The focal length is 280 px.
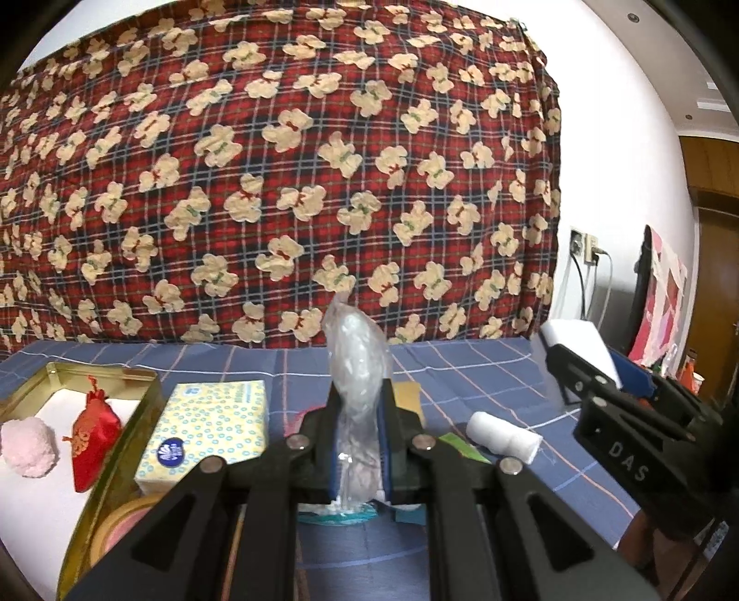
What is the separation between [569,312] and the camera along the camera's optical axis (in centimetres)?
66.0

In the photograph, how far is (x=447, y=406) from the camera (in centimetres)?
32.8

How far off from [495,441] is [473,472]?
21.2cm

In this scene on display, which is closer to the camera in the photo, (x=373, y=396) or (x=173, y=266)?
(x=373, y=396)

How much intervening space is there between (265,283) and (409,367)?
26.7 cm

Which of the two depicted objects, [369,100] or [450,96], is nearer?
[369,100]

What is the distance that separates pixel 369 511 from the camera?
0.515 ft

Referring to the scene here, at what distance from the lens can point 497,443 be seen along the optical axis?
0.234 meters

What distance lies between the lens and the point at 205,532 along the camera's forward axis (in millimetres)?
39

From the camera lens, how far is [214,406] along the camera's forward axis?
0.198 metres

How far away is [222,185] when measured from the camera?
35.6cm

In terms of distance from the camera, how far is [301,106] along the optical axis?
346 mm

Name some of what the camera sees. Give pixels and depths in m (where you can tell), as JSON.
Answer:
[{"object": "crumpled clear plastic bag", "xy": [358, 364]}, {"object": "blue checked tablecloth", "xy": [462, 370], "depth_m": 0.435}]

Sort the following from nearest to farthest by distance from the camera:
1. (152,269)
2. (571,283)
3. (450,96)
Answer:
(152,269) → (450,96) → (571,283)

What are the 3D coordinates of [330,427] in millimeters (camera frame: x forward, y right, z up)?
(84, -10, -35)

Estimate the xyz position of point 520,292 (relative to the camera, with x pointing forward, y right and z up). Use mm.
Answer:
(587, 373, 56)

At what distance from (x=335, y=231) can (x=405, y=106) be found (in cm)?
27.6

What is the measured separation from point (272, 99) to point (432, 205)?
335mm
